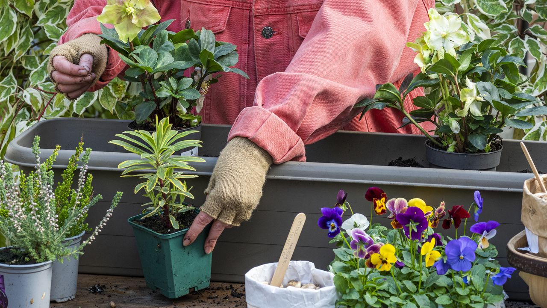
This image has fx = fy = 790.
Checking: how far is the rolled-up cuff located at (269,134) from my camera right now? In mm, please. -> That's 1070 mm.
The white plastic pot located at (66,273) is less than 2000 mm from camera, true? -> Yep.
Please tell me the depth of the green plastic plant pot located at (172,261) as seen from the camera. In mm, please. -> Maybe 1043 mm.
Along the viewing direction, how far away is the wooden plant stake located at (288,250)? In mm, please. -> It's about 978 mm away.
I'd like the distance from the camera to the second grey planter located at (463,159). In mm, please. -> It's 1194 mm away.
